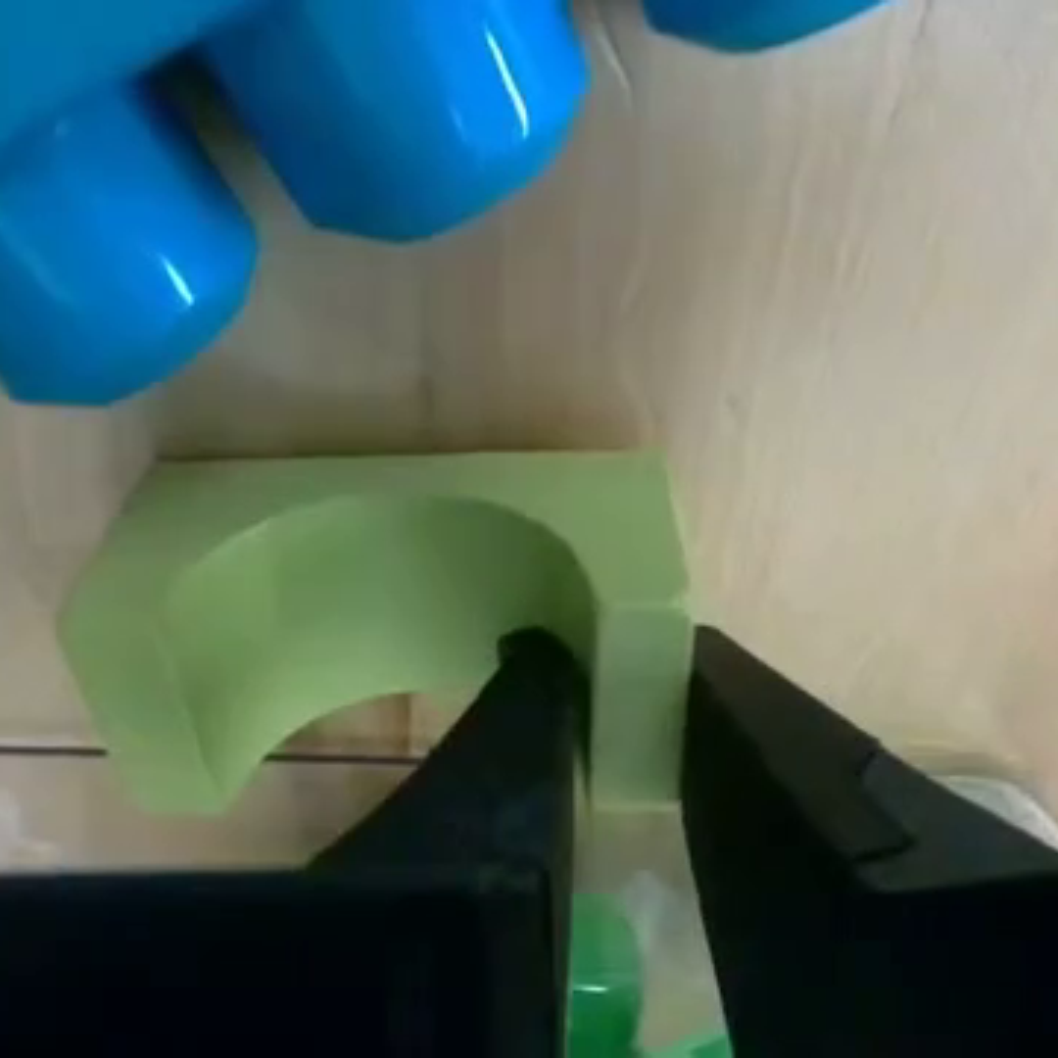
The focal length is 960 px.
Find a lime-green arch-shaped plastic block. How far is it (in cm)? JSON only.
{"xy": [377, 601], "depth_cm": 11.0}
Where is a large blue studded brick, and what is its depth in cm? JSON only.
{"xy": [145, 148], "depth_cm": 6.9}
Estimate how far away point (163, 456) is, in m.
0.11
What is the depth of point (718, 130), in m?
0.10
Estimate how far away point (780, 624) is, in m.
0.14
